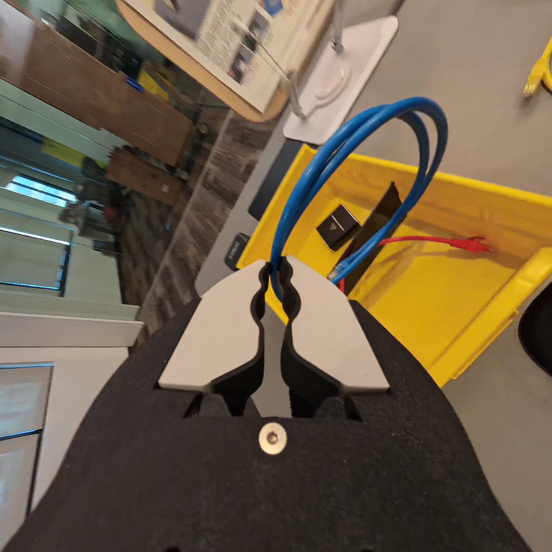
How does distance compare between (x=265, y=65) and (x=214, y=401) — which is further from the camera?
(x=265, y=65)

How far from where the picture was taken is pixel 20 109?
14.094 feet

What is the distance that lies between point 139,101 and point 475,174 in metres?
3.025

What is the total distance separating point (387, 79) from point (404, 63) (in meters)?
0.029

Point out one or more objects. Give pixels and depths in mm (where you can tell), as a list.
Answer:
- small black switch [337,225]: 360 mm
- yellow bin [466,191]: 198 mm
- black divider [379,227]
- blue ethernet cord [352,143]
- red ethernet cord [418,239]

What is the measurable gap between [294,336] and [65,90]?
313.1 cm

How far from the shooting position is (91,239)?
4836mm

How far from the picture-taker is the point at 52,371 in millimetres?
2379

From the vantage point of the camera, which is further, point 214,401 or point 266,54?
point 266,54

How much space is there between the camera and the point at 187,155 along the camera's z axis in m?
3.160

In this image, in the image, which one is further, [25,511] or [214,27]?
[25,511]

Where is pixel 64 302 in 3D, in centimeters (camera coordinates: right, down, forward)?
(-247.5, 30.4, 270.7)

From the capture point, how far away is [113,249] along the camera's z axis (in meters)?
4.936

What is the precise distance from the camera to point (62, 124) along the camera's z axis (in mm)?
4490

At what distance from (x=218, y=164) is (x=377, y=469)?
2747mm

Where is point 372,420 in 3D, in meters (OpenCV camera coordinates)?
(0.024, 0.035, 0.056)

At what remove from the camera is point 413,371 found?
0.068 m

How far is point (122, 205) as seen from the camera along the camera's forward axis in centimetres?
494.6
